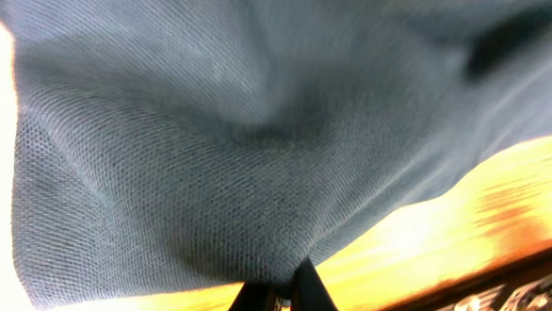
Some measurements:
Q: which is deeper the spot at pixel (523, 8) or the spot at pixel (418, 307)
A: The farther one is the spot at pixel (418, 307).
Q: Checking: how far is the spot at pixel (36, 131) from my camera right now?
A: That's 0.115 m.
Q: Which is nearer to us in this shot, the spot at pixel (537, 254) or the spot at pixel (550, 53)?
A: The spot at pixel (550, 53) is nearer.
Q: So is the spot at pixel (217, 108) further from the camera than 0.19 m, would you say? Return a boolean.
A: False
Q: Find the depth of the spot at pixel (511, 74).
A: I'd say 0.177 m.
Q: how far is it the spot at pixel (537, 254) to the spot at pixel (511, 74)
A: roughly 0.310 m
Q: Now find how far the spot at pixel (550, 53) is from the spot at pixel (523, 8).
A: It comes to 0.040 m.
